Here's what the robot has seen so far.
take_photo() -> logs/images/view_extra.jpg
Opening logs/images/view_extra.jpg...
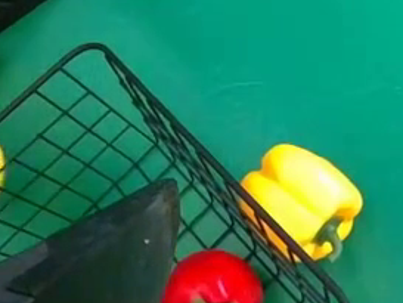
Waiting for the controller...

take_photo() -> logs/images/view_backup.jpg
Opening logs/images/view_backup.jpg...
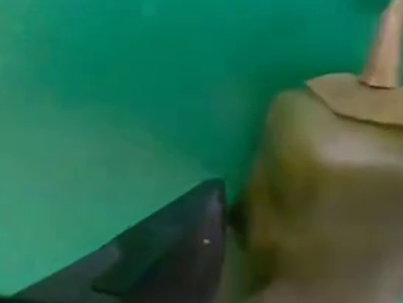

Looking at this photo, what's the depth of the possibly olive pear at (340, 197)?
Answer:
Around 0.091 m.
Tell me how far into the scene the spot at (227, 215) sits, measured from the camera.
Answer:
About 0.112 m.
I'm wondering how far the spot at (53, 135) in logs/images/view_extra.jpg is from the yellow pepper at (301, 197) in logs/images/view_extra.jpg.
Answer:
Estimated: 0.296 m.
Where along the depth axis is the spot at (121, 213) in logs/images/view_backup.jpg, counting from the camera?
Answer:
Roughly 0.127 m from the viewpoint.
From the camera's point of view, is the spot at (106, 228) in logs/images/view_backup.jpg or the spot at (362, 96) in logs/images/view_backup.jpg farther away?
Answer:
The spot at (106, 228) in logs/images/view_backup.jpg.
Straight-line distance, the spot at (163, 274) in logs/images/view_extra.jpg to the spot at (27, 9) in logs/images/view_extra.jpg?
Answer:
Approximately 0.582 m.
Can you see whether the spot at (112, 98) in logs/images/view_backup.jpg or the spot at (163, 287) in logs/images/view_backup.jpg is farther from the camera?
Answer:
The spot at (112, 98) in logs/images/view_backup.jpg, I'd say.
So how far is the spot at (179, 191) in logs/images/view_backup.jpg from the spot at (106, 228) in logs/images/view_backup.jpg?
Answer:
Estimated: 0.021 m.
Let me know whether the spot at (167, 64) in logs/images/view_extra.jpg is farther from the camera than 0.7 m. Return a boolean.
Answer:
false
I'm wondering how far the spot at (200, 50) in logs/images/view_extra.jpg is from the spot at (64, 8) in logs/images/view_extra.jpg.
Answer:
Around 0.200 m.
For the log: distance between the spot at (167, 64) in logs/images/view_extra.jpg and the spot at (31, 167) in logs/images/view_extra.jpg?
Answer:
Around 0.161 m, point to point.
